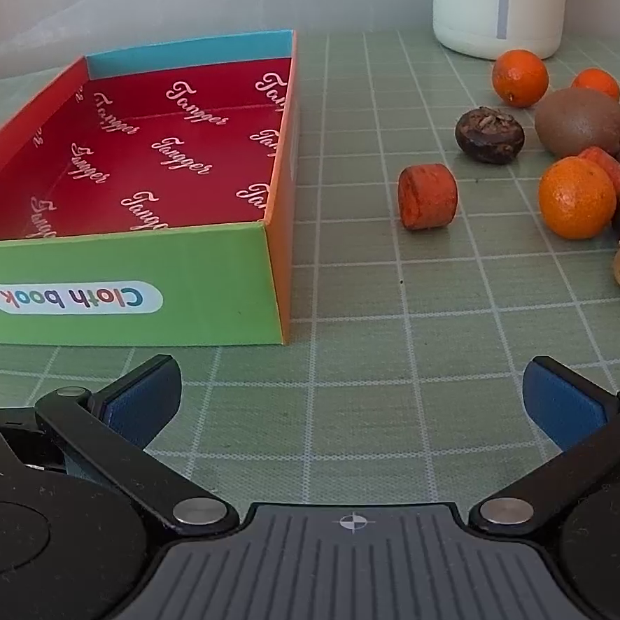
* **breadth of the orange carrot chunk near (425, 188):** 2.8 cm
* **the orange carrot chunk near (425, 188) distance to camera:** 23.5 cm
